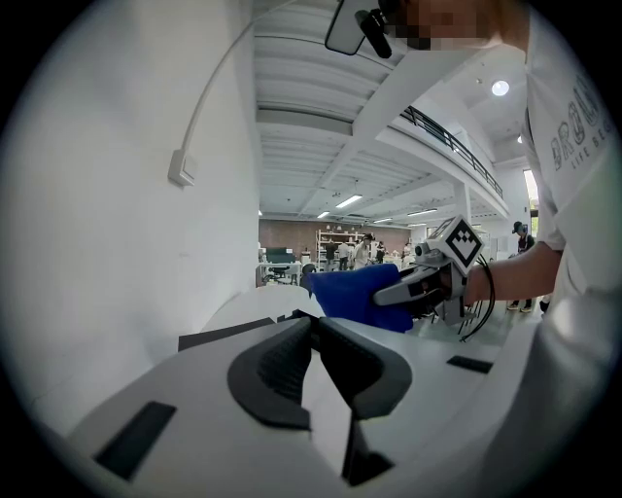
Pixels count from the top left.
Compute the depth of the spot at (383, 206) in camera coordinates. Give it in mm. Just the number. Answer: 4302
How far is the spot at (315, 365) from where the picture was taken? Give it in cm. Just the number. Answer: 37.7
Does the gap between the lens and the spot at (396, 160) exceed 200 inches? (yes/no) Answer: No
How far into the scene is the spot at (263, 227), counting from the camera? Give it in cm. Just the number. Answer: 487.4
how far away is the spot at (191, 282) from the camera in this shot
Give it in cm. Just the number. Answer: 44.3
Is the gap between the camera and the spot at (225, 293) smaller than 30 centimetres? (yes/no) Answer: No
